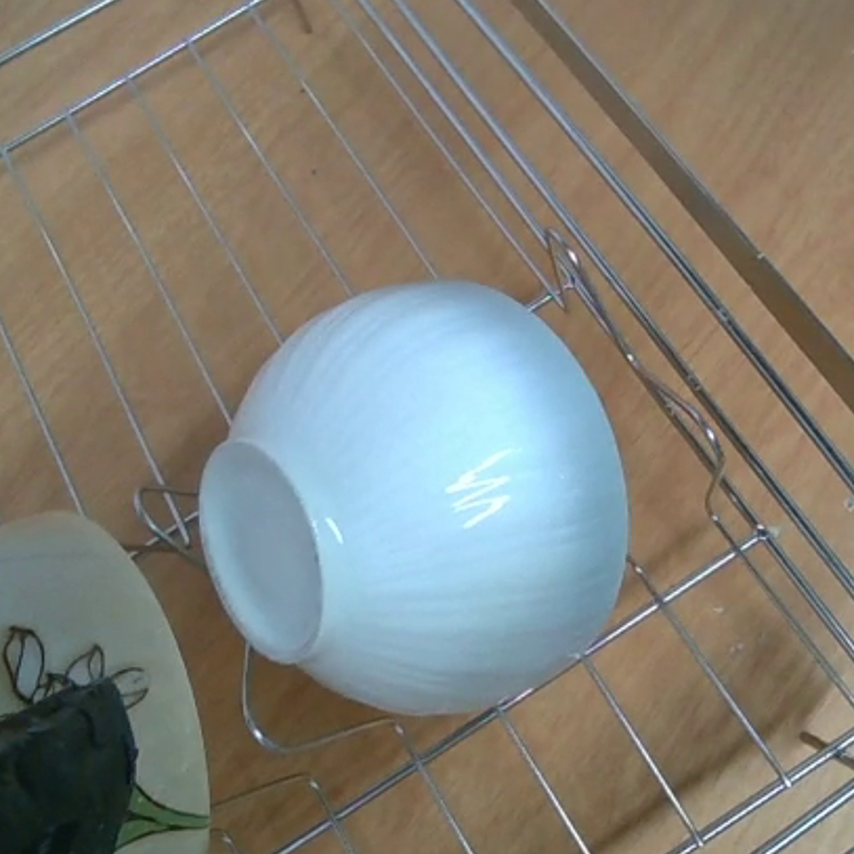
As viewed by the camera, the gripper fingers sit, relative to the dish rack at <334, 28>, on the right.
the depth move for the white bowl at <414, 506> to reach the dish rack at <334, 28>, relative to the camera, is farther
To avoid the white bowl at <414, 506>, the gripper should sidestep right.
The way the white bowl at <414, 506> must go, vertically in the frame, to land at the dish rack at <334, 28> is up.
